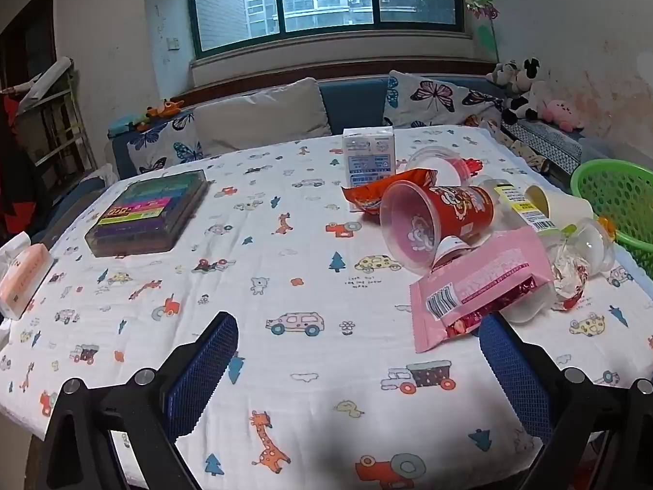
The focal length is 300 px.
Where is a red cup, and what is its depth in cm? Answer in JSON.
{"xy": [417, 216], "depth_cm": 32.6}
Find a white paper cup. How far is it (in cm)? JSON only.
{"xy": [565, 209], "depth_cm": 28.4}
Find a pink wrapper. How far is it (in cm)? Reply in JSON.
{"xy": [449, 302], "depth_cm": 22.2}
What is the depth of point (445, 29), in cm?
182.9
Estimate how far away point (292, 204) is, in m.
0.440
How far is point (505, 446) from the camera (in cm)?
14.8
